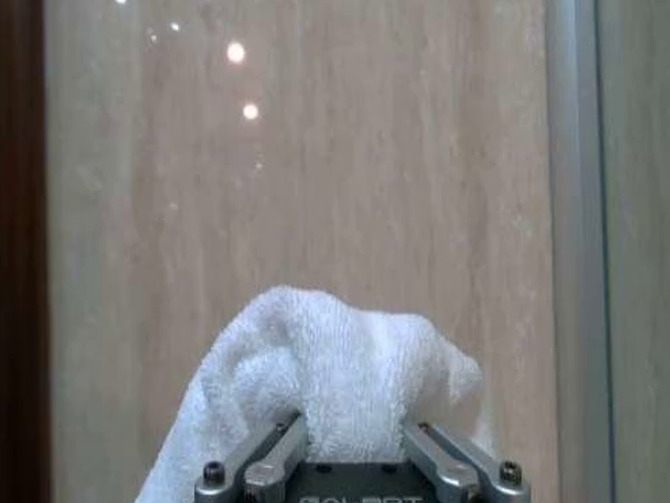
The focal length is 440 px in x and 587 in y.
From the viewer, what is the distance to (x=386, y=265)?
37.5 centimetres

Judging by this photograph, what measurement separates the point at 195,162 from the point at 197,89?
4.6cm

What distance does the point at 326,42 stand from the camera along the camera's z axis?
37.8 cm

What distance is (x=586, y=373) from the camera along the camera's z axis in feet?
1.26

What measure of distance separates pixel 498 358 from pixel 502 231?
81 mm

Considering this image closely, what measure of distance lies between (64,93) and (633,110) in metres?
0.50

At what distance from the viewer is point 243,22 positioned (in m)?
0.37

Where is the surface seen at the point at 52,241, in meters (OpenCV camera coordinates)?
(-0.244, -0.007, 0.371)

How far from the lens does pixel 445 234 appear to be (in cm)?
38.0

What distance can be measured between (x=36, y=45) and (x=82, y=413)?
9.83 inches

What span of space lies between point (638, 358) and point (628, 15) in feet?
0.74

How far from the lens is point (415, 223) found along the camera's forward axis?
37.8 centimetres

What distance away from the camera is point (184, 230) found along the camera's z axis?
36.5cm

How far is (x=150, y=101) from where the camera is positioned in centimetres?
36.9

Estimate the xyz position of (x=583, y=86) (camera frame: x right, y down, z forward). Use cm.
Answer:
(21.6, -10.8, 39.3)

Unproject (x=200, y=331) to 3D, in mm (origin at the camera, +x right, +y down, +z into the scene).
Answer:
(-113, 50, 365)

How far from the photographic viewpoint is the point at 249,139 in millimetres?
370

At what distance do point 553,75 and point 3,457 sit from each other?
1.760 ft
